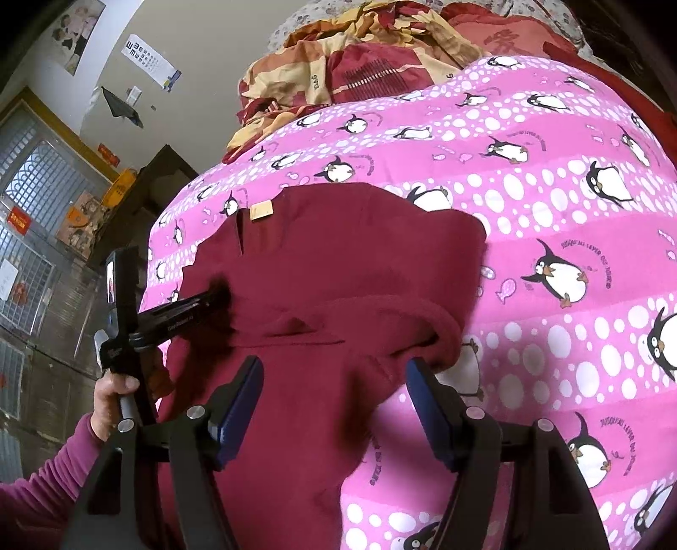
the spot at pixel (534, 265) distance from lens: 0.157 m
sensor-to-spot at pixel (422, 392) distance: 0.091 m
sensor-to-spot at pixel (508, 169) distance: 0.179 m
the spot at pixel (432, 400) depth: 0.081 m
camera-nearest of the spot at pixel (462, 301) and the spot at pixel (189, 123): the spot at pixel (462, 301)
